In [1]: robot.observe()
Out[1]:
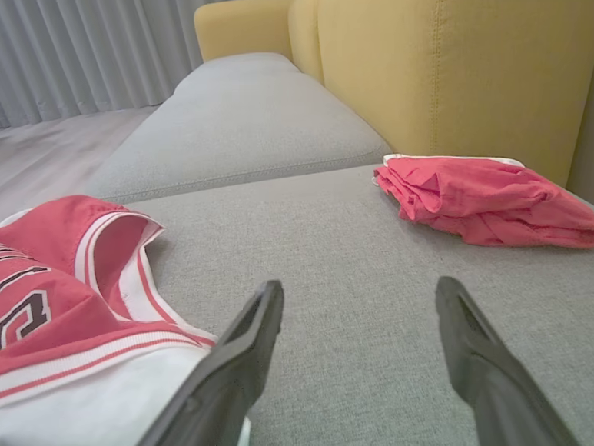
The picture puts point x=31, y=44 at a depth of 3437 millimetres.
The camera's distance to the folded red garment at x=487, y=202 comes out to 259 millimetres.
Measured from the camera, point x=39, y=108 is 3632 millimetres away.
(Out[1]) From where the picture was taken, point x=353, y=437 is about 169 millimetres away.
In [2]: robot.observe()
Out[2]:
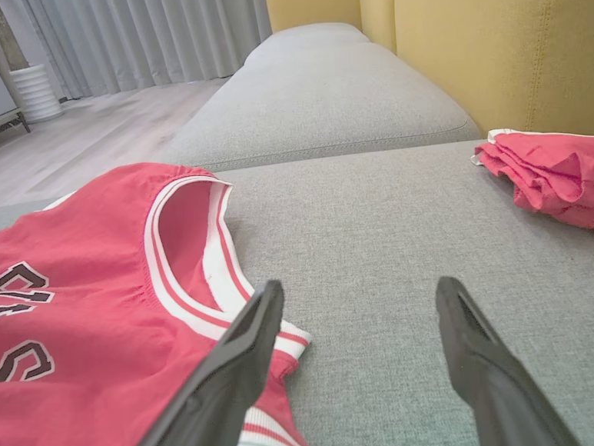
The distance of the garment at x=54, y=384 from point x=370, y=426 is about 151 millimetres.
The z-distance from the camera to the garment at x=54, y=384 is 189 millimetres.
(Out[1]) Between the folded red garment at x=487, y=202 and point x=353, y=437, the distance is 185 millimetres.
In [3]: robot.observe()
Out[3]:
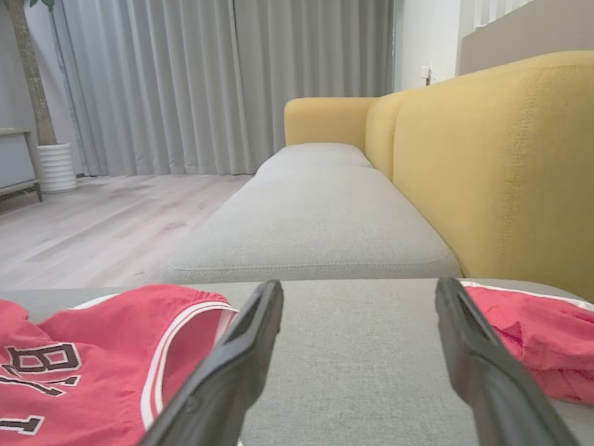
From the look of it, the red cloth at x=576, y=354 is 235 millimetres from the camera.
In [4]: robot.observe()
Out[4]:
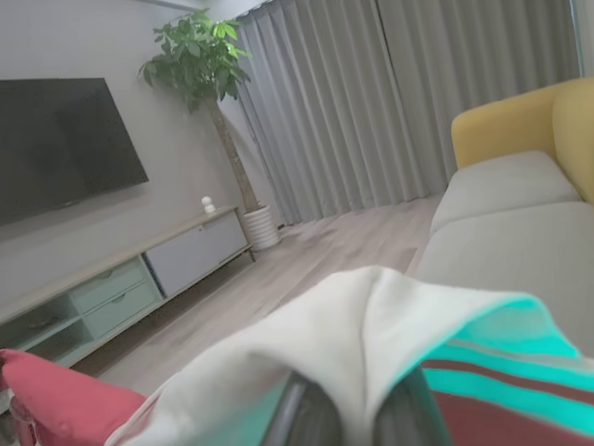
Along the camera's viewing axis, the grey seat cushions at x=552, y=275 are 747 millimetres out.
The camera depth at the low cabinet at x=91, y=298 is 2111 millimetres.
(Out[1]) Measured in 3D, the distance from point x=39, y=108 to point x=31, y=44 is 501 millimetres.
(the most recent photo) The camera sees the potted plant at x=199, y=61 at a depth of 3206 millimetres.
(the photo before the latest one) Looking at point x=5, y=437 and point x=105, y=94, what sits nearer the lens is point x=5, y=437.
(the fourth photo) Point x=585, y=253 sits 794 millimetres from the camera.
